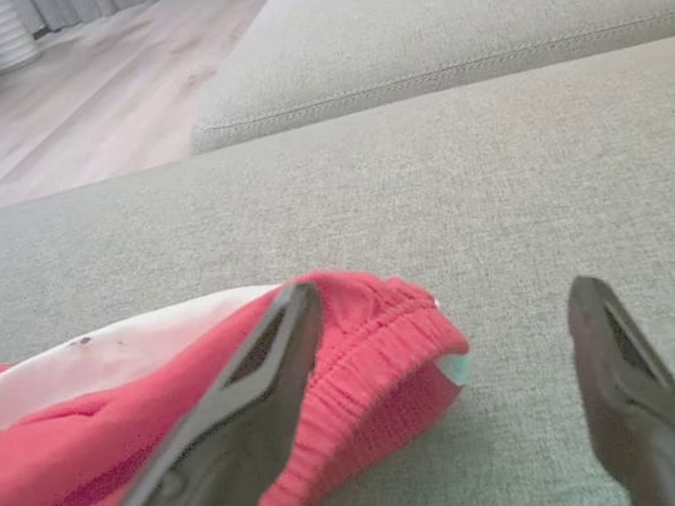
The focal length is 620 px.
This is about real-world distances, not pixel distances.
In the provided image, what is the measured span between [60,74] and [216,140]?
2478mm

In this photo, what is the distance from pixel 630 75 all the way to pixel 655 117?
63 mm

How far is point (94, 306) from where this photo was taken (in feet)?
0.96

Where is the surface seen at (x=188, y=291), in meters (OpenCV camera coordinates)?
(-0.062, 0.016, 0.277)

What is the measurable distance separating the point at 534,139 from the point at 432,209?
2.77 inches

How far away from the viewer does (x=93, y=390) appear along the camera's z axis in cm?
20.2

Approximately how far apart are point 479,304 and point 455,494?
0.07 metres

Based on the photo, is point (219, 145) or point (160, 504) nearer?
point (160, 504)

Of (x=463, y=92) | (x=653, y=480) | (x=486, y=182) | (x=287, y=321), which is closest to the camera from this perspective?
(x=653, y=480)

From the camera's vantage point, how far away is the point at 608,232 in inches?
8.57

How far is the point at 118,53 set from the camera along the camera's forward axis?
278.7 centimetres

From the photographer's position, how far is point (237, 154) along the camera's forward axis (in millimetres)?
416

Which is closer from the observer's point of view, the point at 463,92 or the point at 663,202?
the point at 663,202

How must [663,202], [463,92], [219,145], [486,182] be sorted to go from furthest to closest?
1. [219,145]
2. [463,92]
3. [486,182]
4. [663,202]

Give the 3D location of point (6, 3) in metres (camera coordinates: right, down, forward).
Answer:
(-1.547, -1.184, 3.151)

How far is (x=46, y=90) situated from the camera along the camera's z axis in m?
2.61

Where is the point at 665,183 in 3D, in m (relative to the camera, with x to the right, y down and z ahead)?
(0.130, -0.028, 0.229)

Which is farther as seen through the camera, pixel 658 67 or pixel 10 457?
pixel 658 67

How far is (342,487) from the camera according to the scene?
17.6cm

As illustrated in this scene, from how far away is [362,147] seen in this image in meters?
0.35

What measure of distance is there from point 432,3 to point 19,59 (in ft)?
10.26

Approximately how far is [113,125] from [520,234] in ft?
6.17

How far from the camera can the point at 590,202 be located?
23.5 cm
